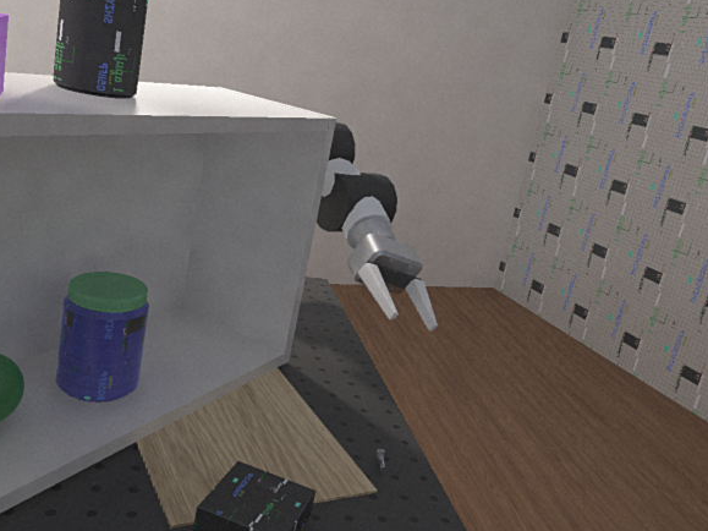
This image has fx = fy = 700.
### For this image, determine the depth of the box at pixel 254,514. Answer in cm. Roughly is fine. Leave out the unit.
59

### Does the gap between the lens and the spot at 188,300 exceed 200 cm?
nope

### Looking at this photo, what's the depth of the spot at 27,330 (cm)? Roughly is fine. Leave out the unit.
76

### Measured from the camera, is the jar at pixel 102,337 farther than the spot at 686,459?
nope

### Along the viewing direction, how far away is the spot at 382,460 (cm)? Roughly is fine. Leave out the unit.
75

